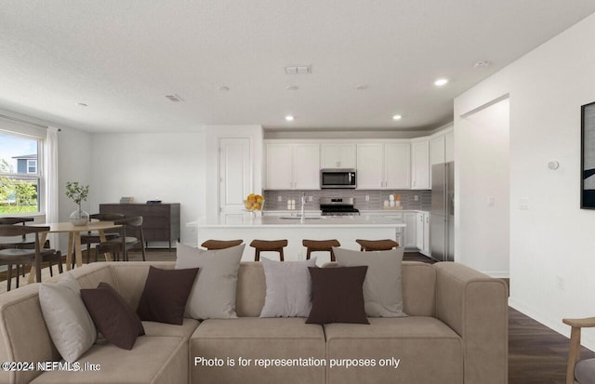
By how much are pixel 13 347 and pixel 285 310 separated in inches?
56.9

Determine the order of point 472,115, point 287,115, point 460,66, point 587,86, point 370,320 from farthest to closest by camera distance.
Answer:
point 287,115 → point 472,115 → point 460,66 → point 587,86 → point 370,320

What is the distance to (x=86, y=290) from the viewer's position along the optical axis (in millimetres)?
1832

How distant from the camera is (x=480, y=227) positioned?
16.1ft

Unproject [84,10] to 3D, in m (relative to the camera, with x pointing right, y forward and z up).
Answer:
(-1.66, 2.58, 1.41)

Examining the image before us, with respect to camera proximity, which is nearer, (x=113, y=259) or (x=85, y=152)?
(x=113, y=259)

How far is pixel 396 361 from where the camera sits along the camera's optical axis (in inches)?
76.0

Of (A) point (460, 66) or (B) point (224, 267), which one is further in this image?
(A) point (460, 66)

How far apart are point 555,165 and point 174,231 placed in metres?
6.92

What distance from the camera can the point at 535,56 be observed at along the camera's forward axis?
3.34 meters

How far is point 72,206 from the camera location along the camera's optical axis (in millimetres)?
7262

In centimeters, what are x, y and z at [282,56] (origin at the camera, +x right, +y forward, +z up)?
(-16, 344, 140)

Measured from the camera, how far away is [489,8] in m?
2.59

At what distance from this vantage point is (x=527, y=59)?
3.46 meters

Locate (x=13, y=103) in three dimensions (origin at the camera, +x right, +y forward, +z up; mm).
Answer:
(-4447, 5203, 1383)

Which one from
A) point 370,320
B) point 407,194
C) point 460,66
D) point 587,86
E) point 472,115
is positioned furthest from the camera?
point 407,194

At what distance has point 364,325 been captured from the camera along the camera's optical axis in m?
2.09

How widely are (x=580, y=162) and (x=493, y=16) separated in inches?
56.5

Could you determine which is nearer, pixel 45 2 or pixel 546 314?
pixel 45 2

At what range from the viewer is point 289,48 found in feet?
10.7

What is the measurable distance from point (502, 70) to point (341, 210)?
412 cm

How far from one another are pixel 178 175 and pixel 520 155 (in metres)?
6.78

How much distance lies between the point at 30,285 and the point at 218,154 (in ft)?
17.0
